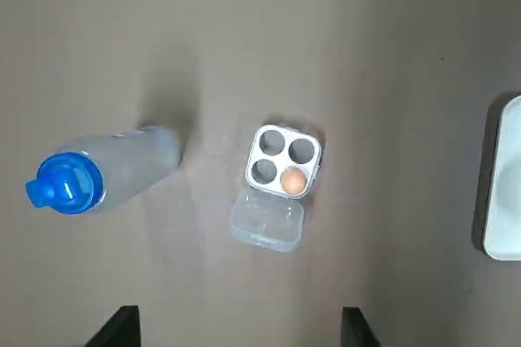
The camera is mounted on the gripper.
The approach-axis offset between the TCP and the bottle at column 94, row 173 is 19.4 cm.
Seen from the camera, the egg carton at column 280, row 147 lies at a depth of 53.5 cm.
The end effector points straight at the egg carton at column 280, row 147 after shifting 3.2 cm right and 8.4 cm up.
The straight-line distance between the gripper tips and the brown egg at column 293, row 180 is 37.1 cm.
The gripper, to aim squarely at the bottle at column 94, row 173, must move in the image up.
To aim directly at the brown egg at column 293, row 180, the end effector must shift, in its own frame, up.
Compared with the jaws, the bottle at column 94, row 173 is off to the left.
